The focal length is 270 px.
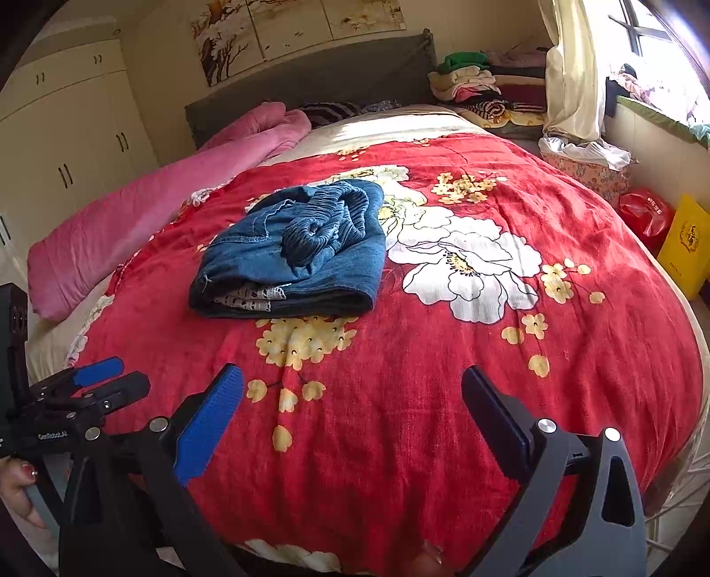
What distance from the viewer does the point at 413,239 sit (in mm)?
269

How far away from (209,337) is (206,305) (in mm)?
35

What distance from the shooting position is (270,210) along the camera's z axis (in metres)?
0.275

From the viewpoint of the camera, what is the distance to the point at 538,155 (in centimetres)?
109.9

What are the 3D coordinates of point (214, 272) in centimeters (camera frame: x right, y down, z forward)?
(-11.9, -1.7, 21.3)

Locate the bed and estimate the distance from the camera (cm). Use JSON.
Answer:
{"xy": [444, 422], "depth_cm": 13.8}

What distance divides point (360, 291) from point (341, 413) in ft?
0.288

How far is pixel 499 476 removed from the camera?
4.34 inches

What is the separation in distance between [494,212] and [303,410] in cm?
28.5

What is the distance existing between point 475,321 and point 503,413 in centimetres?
12.0

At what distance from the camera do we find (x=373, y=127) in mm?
976

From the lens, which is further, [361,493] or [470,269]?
[470,269]

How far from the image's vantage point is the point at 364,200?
290mm

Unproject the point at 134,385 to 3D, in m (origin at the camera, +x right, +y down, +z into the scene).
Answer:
(-0.145, 0.062, 0.129)

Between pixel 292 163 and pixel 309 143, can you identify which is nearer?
pixel 292 163

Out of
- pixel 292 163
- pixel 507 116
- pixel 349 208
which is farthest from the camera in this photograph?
pixel 507 116

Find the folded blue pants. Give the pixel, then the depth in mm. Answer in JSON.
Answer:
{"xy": [297, 253], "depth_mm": 225}

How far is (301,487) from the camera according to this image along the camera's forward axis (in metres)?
0.133

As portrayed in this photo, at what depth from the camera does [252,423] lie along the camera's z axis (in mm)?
167

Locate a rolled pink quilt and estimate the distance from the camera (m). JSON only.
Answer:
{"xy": [147, 213], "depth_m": 0.591}
